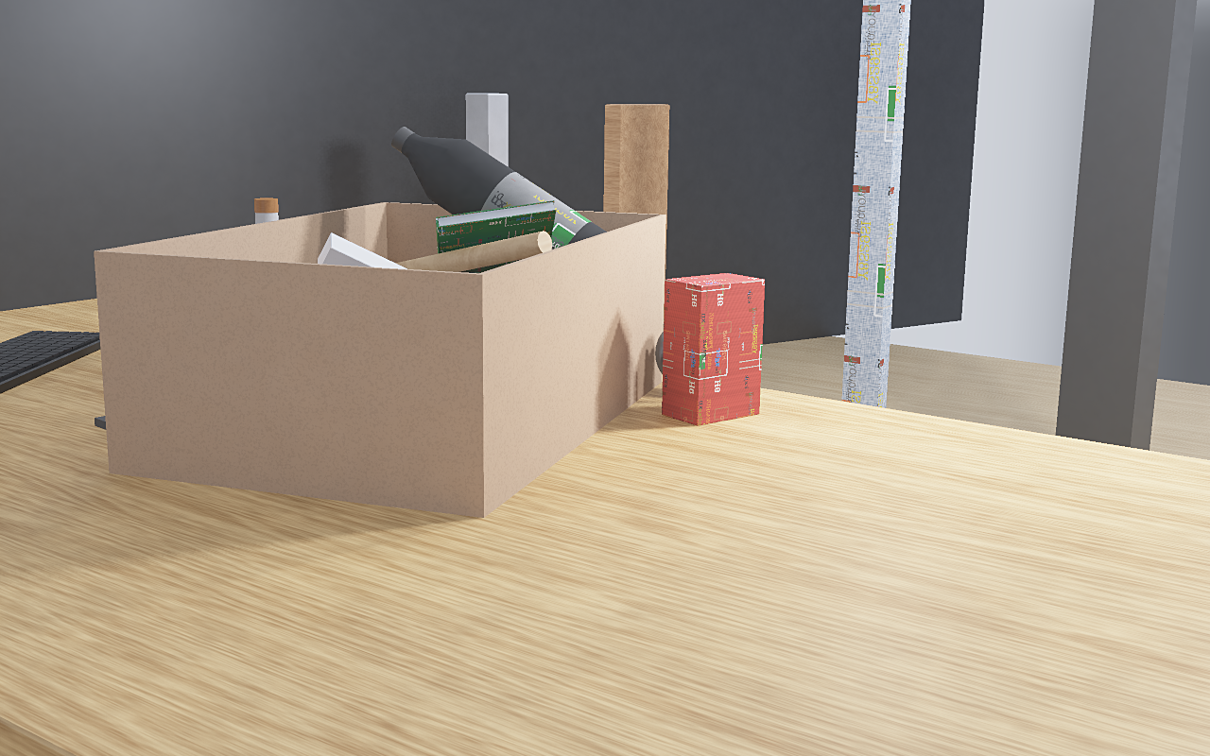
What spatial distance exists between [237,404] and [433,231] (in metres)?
0.608

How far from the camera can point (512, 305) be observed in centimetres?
122.1

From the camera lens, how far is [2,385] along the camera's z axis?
1.636 metres

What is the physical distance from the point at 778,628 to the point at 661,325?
80.9 centimetres

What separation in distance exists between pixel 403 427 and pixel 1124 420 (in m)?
2.710

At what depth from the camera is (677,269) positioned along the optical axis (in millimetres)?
5693

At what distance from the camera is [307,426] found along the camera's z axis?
1.232m

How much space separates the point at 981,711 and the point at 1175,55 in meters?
2.880

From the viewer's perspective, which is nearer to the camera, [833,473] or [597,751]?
[597,751]

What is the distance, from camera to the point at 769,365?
5.592 metres

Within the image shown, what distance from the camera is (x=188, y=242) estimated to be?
4.587 ft

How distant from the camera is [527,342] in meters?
1.263

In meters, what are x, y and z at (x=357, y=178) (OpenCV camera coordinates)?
(-0.896, -0.724, 4.820)

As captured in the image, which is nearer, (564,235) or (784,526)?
(784,526)

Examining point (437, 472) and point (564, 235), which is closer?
point (437, 472)

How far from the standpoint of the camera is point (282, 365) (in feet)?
4.027

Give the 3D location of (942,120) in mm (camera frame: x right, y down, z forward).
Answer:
(1626, -1240, 6402)
